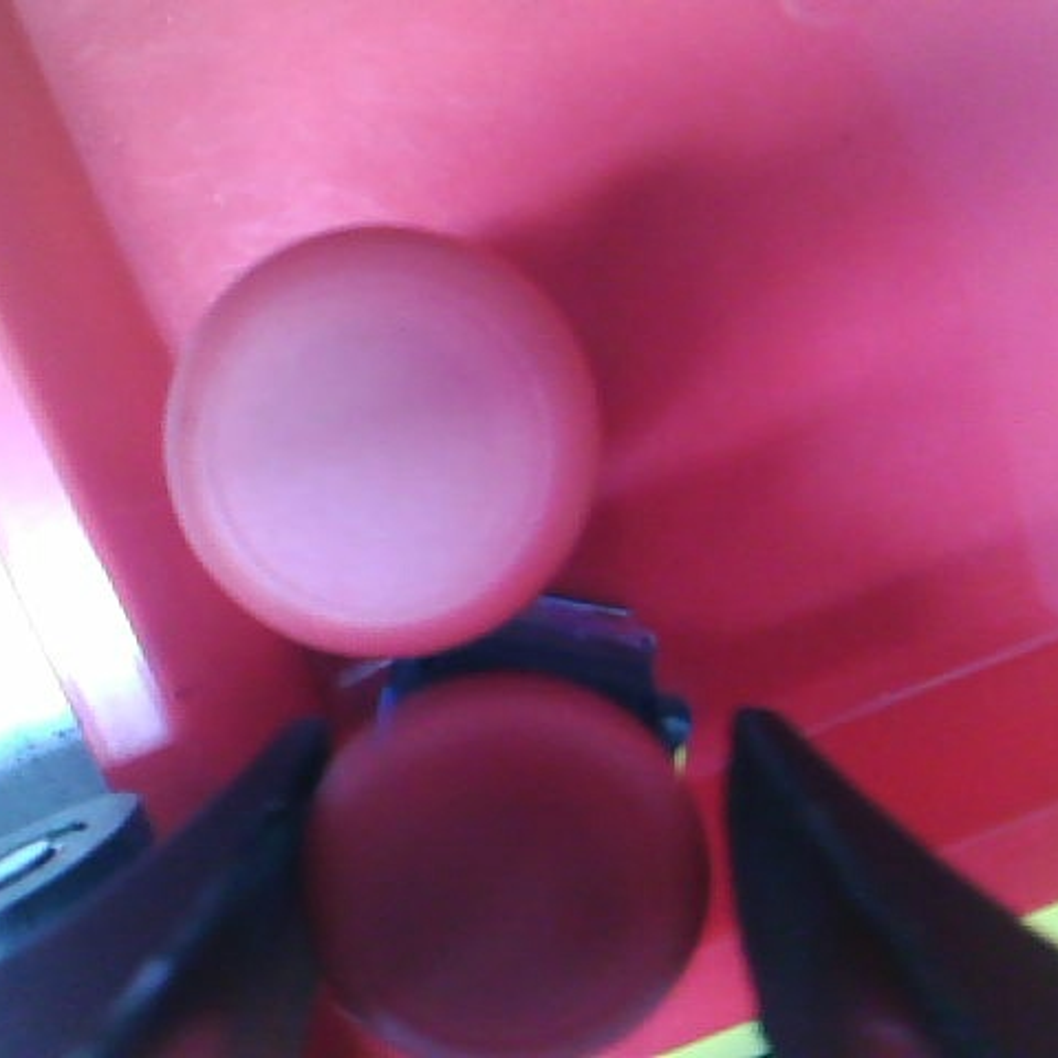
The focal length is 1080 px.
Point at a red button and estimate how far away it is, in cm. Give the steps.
Pixel: (384, 437)
Edge pixels: (166, 443), (598, 443)
Size in pixels = 598 - 166 = 432 px
Real size: about 3.8 cm
Depth = focal length * real size / size in pixels = 1080 * 3.8 / 432 = 9.5 cm
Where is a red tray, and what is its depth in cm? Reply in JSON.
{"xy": [891, 287], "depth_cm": 17.1}
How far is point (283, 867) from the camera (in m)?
0.083
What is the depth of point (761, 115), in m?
0.168
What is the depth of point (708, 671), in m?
0.177
